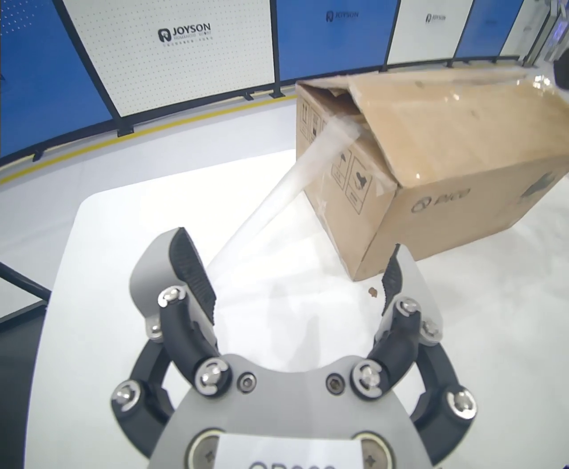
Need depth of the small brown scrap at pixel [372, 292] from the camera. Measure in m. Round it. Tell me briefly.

0.3 m or so.

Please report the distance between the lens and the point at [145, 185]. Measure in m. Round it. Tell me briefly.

Estimated at 0.4 m.

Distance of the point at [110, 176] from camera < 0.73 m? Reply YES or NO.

NO.

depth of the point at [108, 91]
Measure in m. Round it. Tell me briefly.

Depth: 1.6 m.

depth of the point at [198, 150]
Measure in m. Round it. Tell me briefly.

Depth: 1.6 m.

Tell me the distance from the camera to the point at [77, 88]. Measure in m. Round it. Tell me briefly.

Its depth is about 1.4 m.

